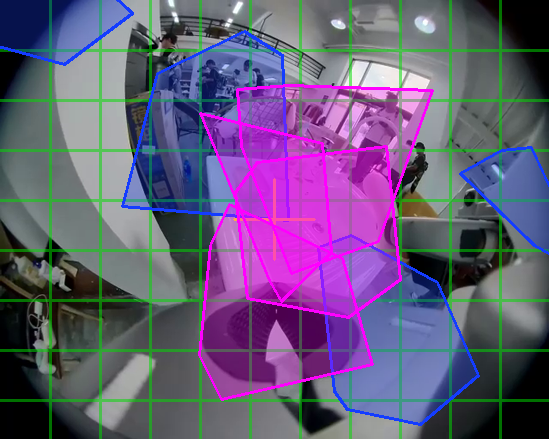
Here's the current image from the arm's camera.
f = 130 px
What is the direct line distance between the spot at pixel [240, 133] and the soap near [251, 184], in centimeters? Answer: Measured point to point, the spot at pixel [240, 133] and the soap near [251, 184] are 54.9 cm apart.
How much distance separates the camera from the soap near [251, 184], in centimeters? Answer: Measured from the camera, the soap near [251, 184] is 33.3 cm away.
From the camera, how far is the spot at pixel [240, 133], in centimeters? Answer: The spot at pixel [240, 133] is at a depth of 66.8 cm.
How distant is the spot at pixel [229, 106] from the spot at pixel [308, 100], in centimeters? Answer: The spot at pixel [308, 100] and the spot at pixel [229, 106] are 560.9 cm apart.
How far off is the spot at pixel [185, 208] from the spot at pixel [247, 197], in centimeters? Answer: The estimated distance from the spot at pixel [185, 208] to the spot at pixel [247, 197] is 72.7 cm.
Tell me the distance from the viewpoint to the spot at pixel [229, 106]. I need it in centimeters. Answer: The spot at pixel [229, 106] sits 51.0 cm from the camera.
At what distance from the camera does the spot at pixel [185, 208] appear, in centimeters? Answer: In camera coordinates, the spot at pixel [185, 208] has a depth of 80.4 cm.
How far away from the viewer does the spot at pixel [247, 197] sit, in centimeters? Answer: The spot at pixel [247, 197] is at a depth of 32.5 cm.
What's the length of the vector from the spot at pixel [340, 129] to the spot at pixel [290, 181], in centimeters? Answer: A string stretched from the spot at pixel [340, 129] to the spot at pixel [290, 181] would measure 665.3 cm.
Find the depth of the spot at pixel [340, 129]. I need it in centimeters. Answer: The spot at pixel [340, 129] lies at roughly 487.6 cm from the camera.
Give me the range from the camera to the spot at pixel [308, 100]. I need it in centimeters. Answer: The z-distance from the camera to the spot at pixel [308, 100] is 396.0 cm.
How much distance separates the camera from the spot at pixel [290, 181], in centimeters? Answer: From the viewpoint of this photo, the spot at pixel [290, 181] is 46.4 cm away.
